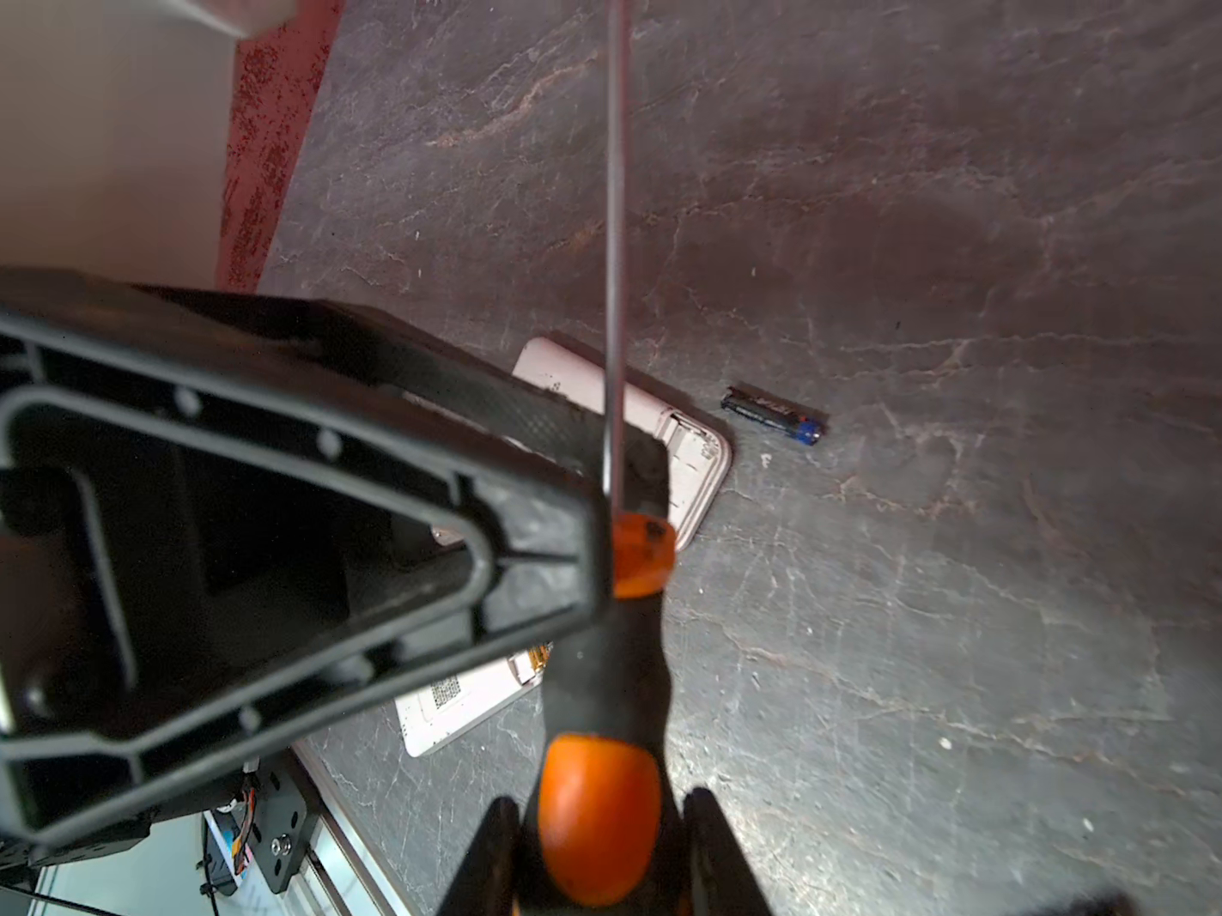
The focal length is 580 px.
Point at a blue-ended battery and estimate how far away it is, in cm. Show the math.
Location: (772, 415)
Edge pixels: (726, 394), (821, 435)
Apparent size = √((821 − 726)² + (435 − 394)²) = 103 px
Real size ≈ 4.1 cm
Distance from the camera = focal length × real size ÷ apparent size = 580 × 4.1 ÷ 103 = 23.1 cm
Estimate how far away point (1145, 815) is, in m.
0.163
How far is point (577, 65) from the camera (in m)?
0.340
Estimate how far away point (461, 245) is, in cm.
38.2
